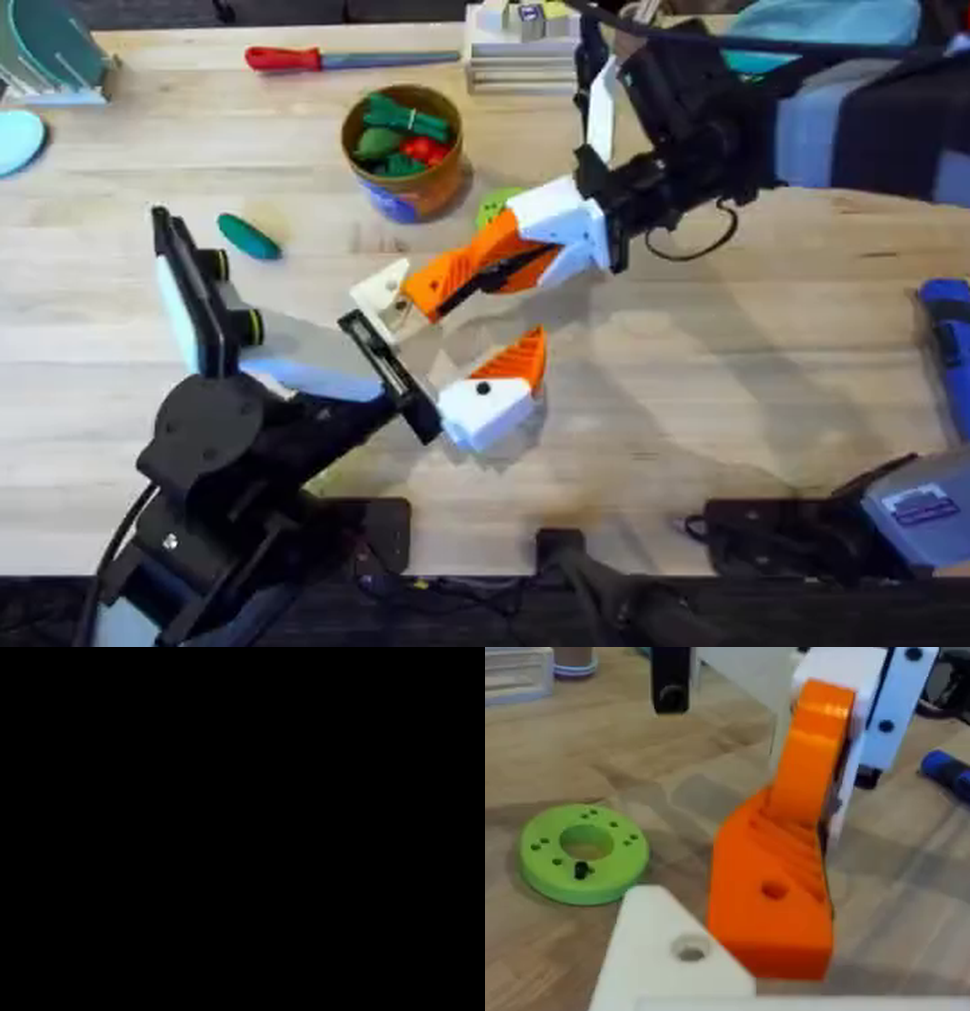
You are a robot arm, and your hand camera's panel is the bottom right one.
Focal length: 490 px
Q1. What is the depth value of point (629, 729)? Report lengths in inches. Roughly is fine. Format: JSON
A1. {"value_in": 21}

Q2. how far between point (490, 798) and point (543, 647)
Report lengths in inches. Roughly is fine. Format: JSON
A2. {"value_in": 8}

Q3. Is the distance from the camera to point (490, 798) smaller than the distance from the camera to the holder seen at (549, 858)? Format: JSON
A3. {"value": false}

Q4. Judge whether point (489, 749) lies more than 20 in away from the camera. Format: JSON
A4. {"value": false}

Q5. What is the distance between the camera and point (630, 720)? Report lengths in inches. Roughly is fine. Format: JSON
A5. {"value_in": 21}

